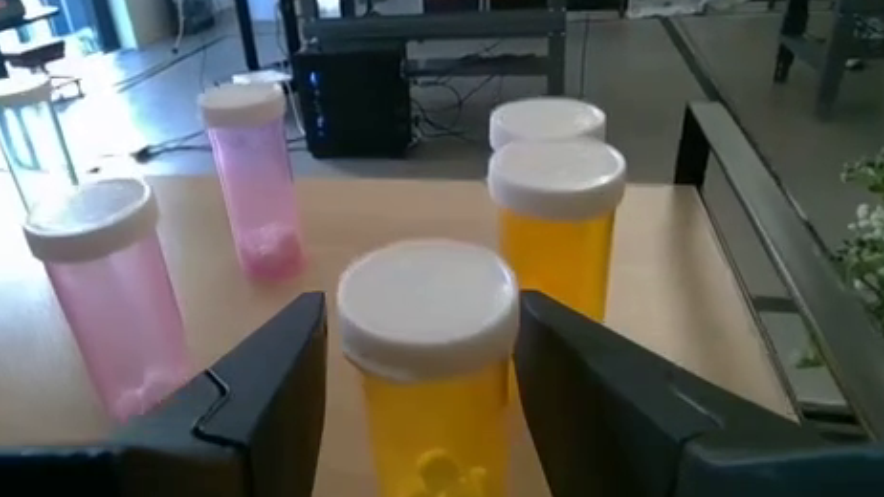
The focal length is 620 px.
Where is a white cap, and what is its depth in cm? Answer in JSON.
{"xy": [354, 345], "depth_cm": 8.6}
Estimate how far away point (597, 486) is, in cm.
7.6
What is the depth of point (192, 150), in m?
3.13
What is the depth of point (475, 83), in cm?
359.2
